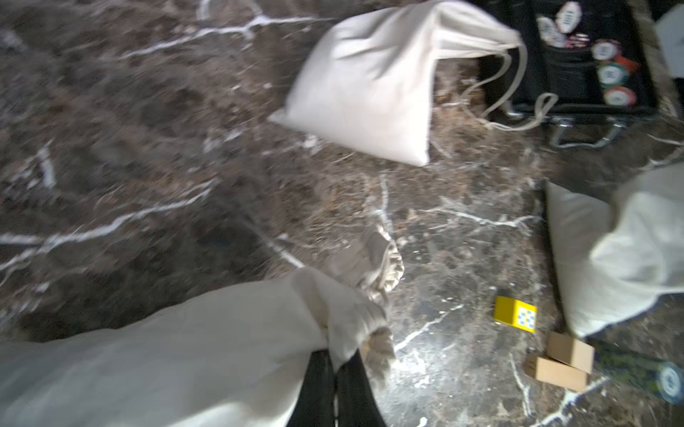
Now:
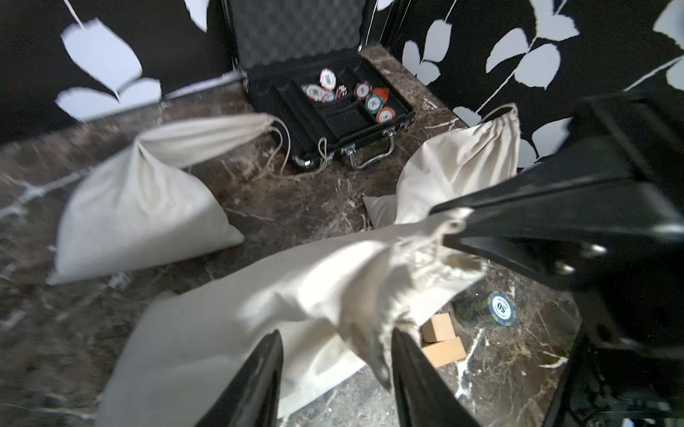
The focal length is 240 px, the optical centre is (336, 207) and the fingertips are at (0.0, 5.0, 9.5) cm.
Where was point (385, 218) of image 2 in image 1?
[583, 221]
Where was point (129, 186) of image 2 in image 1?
[408, 57]
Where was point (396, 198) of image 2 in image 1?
[618, 208]
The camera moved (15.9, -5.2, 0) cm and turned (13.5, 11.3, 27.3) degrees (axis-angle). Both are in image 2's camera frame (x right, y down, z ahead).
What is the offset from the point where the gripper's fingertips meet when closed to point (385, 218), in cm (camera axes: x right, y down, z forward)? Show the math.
In image 1: (583, 221)
Lens distortion: small
With the camera's turn undone = (583, 221) rotated by (-13.5, -11.3, -27.3) degrees = (495, 182)
Shift in x = 495 - 385 = 110 px
Pixels from centre = 495 - 336 = 159 px
Depth = (focal length × move right - pixels from centre × move ahead) / shift = (240 × 15.9 - 159 × 0) / 110 = (3816 - 0) / 110 = 3816 / 110 = 34.7 cm
Right of the camera = (x - centre x) × depth / focal length = (385 - 336) × 34.7 / 240 = 7.1 cm
Down from the camera = (y - centre y) × depth / focal length = (218 - 207) × 34.7 / 240 = 1.6 cm
From the fingertips = (right, down, depth) - fingertips = (7.1, 1.6, 34.7) - (0.0, 5.0, 9.5) = (7.1, -3.4, 25.2) cm
Between the fingers? no
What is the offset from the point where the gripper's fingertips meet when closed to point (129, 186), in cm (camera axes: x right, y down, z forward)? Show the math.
In image 1: (408, 57)
Lens distortion: small
With the camera's turn undone = (408, 57) rotated by (-13.5, -11.3, -27.3) degrees = (301, 123)
Shift in x = 301 - 129 = 172 px
Pixels from centre = 301 - 336 = -35 px
Depth = (focal length × move right - pixels from centre × move ahead) / shift = (240 × 15.9 - (-35) × 0) / 172 = (3816 - 0) / 172 = 3816 / 172 = 22.2 cm
Right of the camera ≈ -19.1 cm
Down from the camera ≈ -1.8 cm
From the fingertips = (right, down, depth) - fingertips = (-19.1, -1.8, 22.2) - (0.0, 5.0, 9.5) = (-19.1, -6.8, 12.7) cm
Between the fingers? no
